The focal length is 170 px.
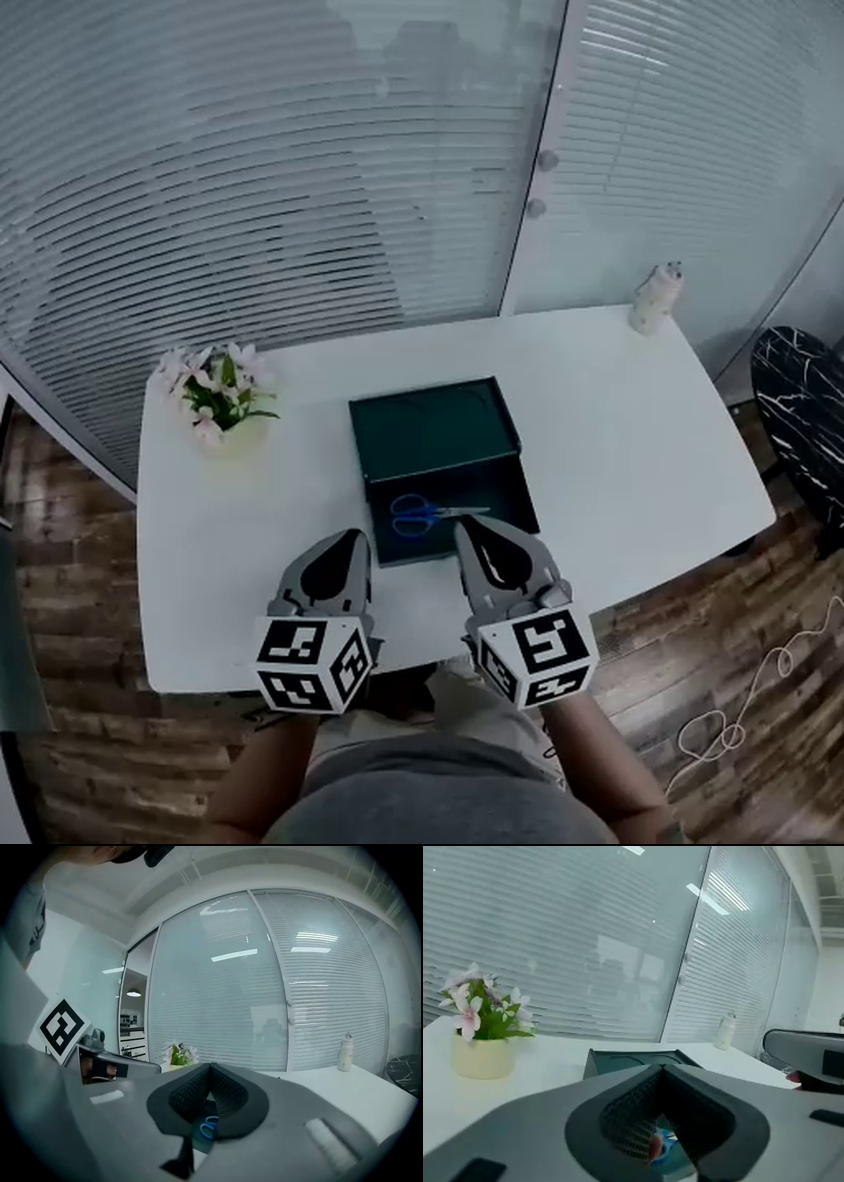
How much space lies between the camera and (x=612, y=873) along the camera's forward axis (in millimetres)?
435

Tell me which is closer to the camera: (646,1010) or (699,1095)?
(699,1095)

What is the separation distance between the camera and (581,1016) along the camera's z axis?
0.570 meters

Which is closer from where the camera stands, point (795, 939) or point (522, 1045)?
point (522, 1045)

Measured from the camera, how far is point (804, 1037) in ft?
0.291

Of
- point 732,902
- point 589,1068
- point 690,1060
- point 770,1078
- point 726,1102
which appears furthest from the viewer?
point 732,902

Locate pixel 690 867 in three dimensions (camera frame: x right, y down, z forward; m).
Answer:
(0.222, -0.618, 0.515)

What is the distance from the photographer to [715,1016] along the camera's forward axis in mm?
857

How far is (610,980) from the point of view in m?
0.565

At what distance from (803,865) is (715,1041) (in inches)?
99.88

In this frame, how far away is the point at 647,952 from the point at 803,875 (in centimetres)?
243.1

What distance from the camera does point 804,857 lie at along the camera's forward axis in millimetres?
865

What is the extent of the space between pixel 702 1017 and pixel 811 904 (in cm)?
254.7

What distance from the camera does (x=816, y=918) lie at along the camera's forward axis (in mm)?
1395

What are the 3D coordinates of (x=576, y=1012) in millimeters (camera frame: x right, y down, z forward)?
(-188, -3, 558)

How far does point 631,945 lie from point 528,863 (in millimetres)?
420

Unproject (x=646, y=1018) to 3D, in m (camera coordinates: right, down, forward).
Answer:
(0.050, 0.021, 0.674)

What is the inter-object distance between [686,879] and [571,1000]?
2.138 feet

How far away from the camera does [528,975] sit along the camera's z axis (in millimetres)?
463

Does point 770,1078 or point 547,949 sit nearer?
point 547,949

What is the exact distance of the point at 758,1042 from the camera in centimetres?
125.0

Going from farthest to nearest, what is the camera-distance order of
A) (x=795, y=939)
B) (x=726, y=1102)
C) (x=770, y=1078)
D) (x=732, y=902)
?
1. (x=795, y=939)
2. (x=732, y=902)
3. (x=770, y=1078)
4. (x=726, y=1102)

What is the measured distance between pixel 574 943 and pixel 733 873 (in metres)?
0.900
